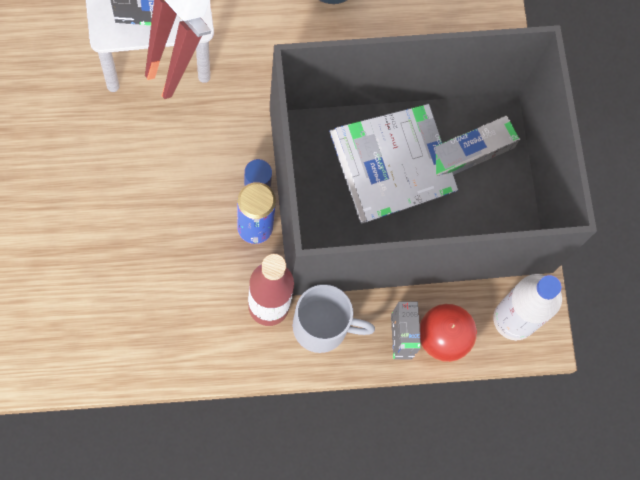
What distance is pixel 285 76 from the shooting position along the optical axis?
1.659 m

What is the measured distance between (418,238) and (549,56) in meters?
0.327

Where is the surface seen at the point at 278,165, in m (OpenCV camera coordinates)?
(-0.060, -0.108, 1.684)

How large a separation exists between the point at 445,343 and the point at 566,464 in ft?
3.155

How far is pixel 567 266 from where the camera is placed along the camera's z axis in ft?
8.479

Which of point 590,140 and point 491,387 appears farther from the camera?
point 590,140

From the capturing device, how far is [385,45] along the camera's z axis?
5.233 ft

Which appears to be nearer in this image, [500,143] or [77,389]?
[77,389]

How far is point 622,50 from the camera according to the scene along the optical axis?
9.002ft

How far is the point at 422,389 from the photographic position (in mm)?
2484

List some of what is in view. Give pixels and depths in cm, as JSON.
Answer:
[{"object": "bottle", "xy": [528, 306], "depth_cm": 156.4}, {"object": "cylinder", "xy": [258, 172], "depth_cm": 170.5}]

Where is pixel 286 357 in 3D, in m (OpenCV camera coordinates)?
(-0.049, 0.170, 1.678)

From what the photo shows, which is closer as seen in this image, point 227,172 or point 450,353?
point 450,353

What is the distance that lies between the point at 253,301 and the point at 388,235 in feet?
0.855

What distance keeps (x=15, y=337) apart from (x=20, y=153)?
0.280 meters

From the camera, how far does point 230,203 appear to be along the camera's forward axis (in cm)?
173.7

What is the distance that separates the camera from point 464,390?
2490 millimetres

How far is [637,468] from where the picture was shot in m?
2.469
